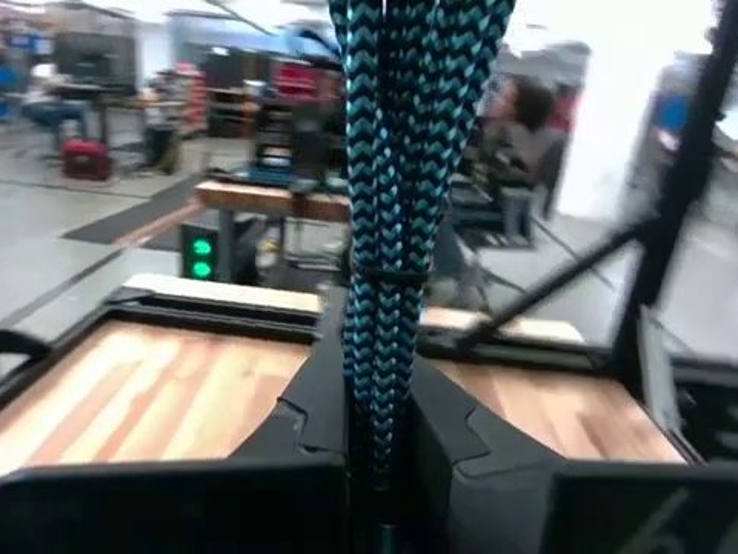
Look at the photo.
Let me know the depth of the spot at pixel [389, 85].
Options: 0.05 meters | 0.07 meters
Answer: 0.07 meters
Let me know the depth of the spot at pixel [266, 480].
Answer: 0.04 meters
Let me know the depth of the spot at pixel [57, 190].
Options: 4.54 meters | 2.39 meters | 1.26 meters
Answer: 4.54 meters
